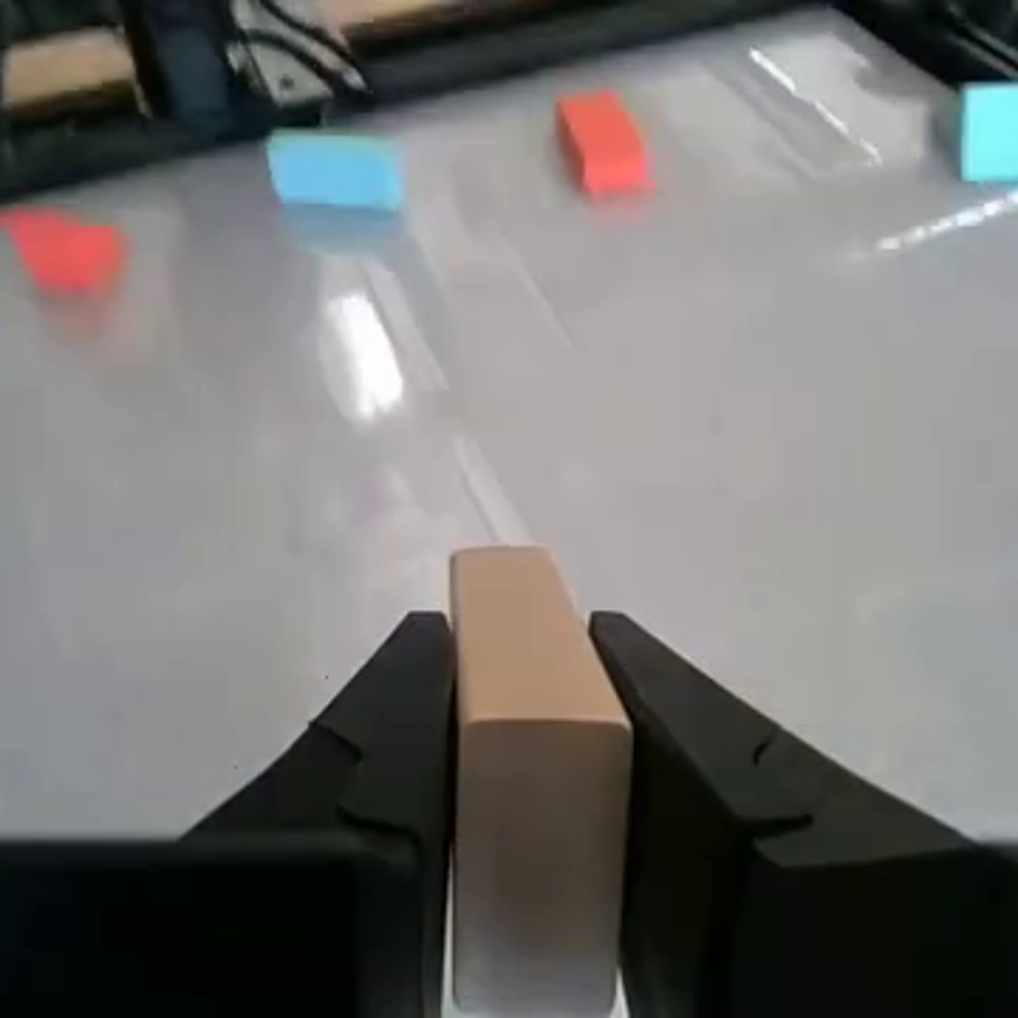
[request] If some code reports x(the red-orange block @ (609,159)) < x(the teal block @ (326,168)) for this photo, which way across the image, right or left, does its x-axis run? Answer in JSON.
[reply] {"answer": "left"}
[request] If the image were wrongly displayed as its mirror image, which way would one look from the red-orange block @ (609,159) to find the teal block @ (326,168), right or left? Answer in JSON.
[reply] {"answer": "right"}
